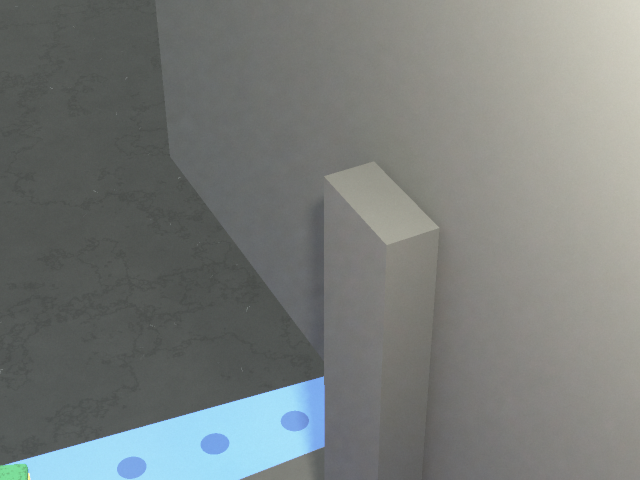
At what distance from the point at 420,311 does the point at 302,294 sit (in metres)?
0.16

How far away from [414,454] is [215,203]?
257mm

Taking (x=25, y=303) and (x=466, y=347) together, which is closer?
(x=466, y=347)

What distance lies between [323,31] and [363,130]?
5.0cm

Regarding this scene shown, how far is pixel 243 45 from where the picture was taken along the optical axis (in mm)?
647

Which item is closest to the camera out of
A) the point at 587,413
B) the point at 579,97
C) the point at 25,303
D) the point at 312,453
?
the point at 579,97

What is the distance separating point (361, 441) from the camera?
581 millimetres

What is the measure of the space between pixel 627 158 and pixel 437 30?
0.11 m

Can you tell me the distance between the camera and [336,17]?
0.53 meters

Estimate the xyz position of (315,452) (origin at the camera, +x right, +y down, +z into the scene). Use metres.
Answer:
(-0.003, 0.133, 0.762)

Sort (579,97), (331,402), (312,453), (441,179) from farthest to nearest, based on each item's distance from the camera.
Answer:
1. (312,453)
2. (331,402)
3. (441,179)
4. (579,97)

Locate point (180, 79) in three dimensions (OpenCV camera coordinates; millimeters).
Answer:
(-88, -101, 765)

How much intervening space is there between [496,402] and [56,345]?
142.5 cm

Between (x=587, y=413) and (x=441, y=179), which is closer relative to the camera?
(x=587, y=413)

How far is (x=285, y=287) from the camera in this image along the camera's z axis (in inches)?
27.48

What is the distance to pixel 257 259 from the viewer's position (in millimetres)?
729

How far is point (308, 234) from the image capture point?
2.101ft

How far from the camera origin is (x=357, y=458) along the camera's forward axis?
1.945 feet

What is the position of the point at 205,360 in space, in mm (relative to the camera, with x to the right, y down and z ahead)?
(-171, 180, 1815)

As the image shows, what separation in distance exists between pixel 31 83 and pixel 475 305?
6.889 ft

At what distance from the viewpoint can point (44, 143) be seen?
2285 mm

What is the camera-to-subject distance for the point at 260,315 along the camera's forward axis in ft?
6.22

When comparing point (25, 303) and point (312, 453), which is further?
point (25, 303)
